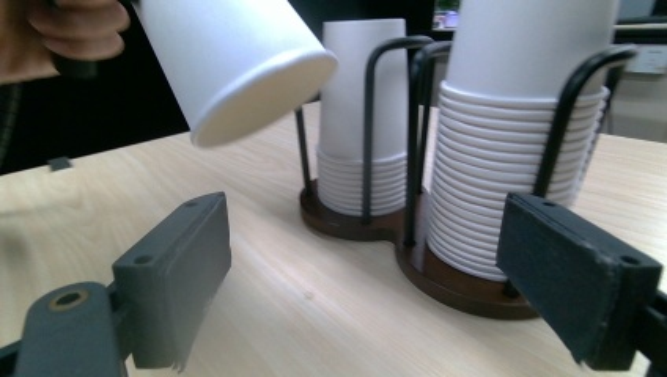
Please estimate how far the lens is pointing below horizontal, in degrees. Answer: 26 degrees
